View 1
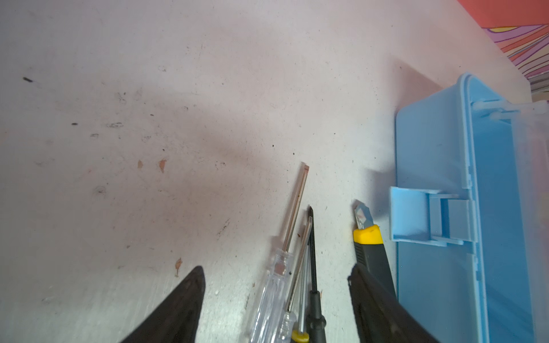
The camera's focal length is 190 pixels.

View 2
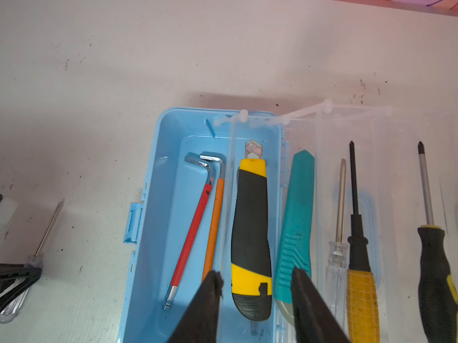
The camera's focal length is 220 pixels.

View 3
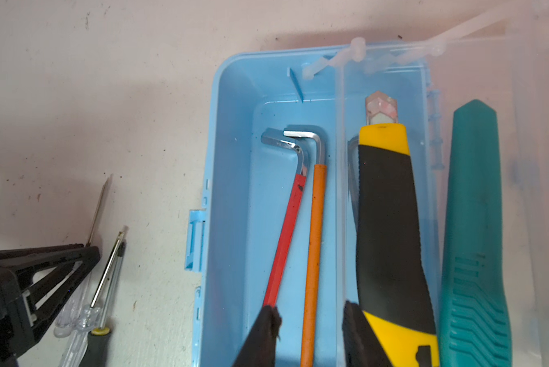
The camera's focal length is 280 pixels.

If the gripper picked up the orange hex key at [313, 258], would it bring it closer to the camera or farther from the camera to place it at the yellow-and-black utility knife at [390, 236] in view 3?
closer
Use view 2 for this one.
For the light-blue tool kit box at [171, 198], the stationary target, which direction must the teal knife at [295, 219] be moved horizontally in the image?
left
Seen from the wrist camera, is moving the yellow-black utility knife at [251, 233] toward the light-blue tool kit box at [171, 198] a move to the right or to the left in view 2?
left
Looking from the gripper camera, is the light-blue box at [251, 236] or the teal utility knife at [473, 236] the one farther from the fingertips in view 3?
the light-blue box
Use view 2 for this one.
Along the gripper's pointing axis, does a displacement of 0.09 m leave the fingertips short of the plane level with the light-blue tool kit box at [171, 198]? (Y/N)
Y
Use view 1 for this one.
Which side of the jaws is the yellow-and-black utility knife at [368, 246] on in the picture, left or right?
right
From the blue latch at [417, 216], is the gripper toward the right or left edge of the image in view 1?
left
